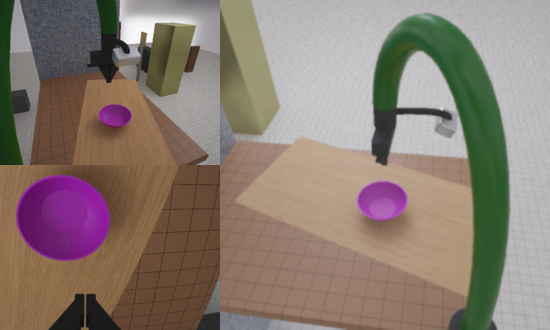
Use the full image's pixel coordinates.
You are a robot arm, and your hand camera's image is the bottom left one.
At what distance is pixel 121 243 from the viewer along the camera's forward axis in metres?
0.35

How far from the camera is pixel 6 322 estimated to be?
1.457 ft

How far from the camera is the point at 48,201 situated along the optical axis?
0.971ft

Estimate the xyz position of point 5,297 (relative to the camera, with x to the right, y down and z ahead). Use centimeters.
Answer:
(-20.2, 10.5, 39.9)

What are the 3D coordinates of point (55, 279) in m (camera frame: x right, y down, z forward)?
(-0.094, 0.059, 0.379)

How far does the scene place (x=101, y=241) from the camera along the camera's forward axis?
301mm

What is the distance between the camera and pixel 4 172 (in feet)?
0.89

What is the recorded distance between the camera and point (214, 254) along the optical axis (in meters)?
0.38

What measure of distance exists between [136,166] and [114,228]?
9.9cm

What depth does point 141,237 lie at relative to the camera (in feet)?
1.13

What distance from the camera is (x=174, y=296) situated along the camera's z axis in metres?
0.43
